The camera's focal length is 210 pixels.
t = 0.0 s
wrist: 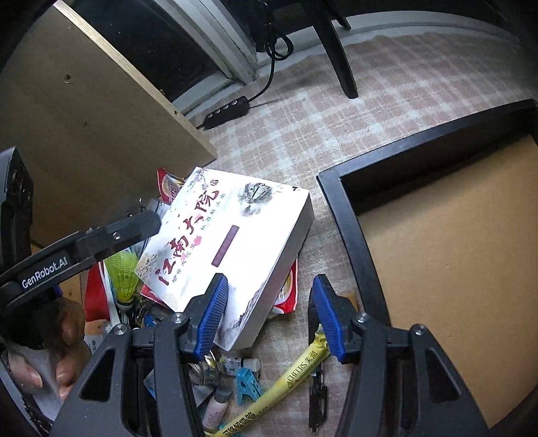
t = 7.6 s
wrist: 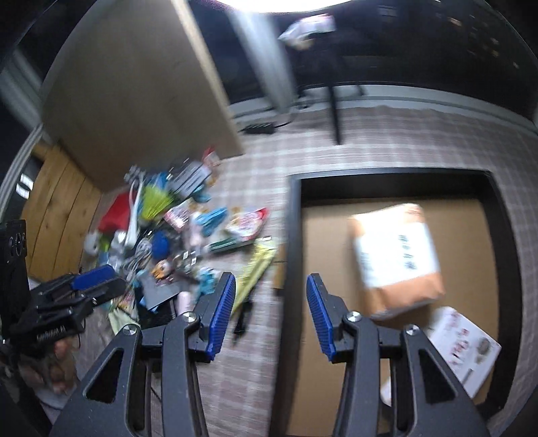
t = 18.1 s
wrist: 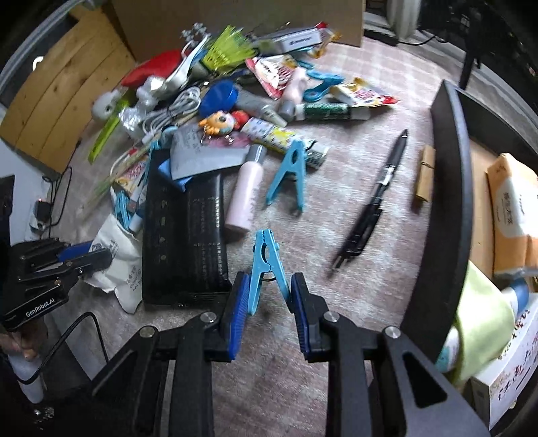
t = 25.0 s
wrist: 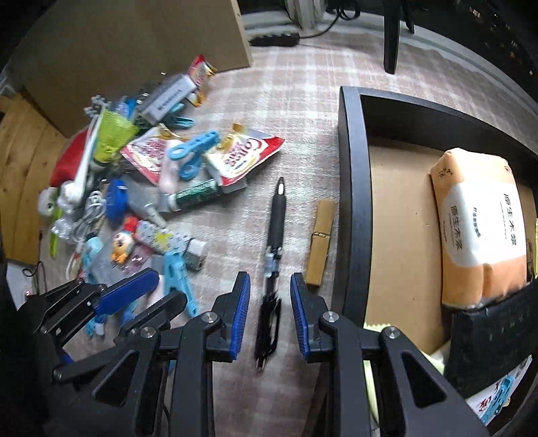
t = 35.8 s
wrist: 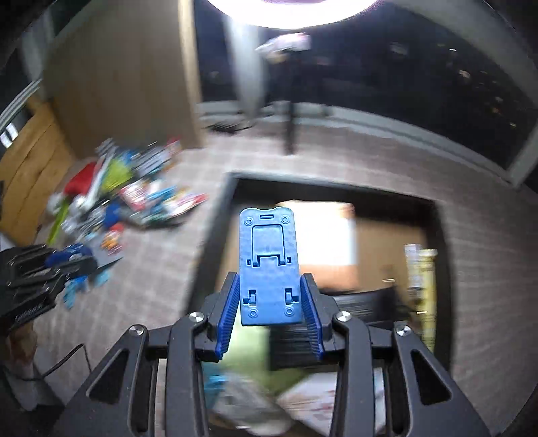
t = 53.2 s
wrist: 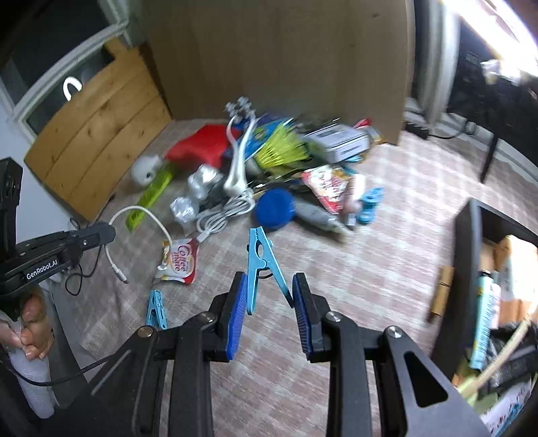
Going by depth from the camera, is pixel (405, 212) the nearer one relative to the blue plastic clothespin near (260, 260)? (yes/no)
no
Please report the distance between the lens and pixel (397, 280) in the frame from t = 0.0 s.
~5.3 in
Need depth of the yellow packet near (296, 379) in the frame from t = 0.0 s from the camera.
~5.0 in
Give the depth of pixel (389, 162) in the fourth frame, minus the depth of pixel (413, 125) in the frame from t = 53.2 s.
-5.3 in
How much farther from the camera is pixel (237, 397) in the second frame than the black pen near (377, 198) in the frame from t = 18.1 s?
2.2 in
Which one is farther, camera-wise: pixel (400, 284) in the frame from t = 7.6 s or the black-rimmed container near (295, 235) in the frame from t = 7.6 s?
the black-rimmed container near (295, 235) in the frame from t = 7.6 s
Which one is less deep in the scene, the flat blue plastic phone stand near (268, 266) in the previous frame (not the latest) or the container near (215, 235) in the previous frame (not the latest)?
the flat blue plastic phone stand
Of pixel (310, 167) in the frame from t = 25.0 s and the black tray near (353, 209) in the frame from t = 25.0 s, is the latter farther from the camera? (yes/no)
no
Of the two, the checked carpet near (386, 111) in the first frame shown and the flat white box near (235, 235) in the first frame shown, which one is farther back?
the checked carpet
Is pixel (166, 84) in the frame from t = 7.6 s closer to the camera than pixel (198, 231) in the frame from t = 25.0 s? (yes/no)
no
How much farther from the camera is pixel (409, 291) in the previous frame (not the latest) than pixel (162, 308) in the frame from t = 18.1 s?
2.5 in
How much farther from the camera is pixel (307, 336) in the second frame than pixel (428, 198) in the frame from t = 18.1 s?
3.3 in
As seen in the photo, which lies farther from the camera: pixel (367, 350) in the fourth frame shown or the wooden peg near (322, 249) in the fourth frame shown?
the wooden peg near (322, 249) in the fourth frame shown
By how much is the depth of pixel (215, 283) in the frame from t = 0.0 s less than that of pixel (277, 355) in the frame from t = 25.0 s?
0.9 in
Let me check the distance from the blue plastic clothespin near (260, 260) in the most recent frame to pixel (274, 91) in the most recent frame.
~12.5 in
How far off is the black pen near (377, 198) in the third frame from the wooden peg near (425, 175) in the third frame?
~2.1 in
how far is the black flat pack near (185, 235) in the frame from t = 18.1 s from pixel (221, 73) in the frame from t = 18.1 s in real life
~7.9 in
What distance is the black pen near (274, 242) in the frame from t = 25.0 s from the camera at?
~5.5 in
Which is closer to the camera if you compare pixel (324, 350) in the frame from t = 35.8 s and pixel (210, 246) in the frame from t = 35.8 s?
pixel (324, 350) in the frame from t = 35.8 s
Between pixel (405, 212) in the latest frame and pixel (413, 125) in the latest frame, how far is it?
~7.4 in
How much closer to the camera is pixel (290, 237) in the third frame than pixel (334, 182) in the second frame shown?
3.7 in
